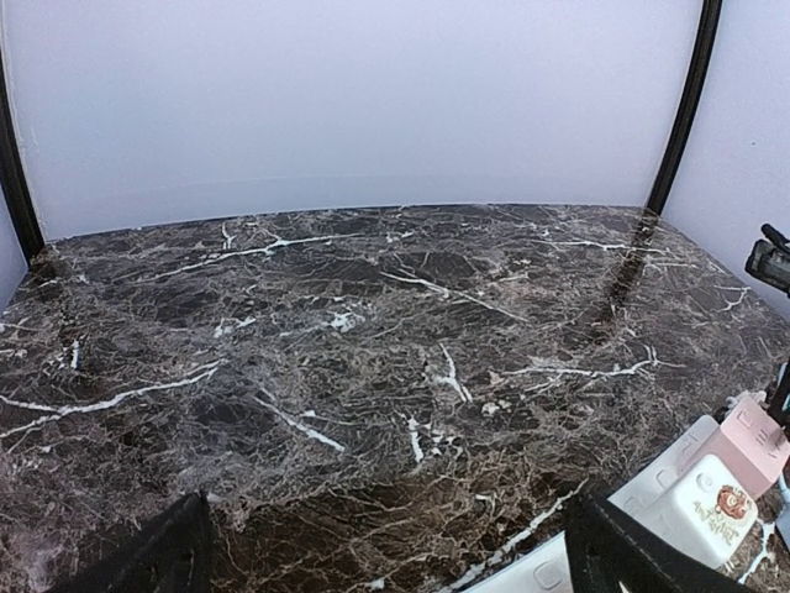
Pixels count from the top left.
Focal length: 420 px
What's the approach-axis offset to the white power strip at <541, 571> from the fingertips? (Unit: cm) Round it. 5
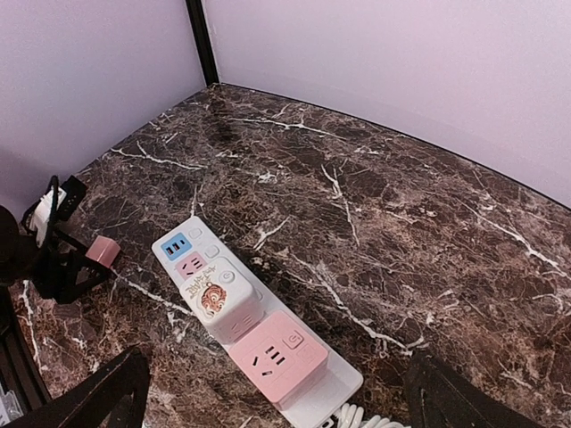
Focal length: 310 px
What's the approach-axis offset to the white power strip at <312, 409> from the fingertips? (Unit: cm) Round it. 8
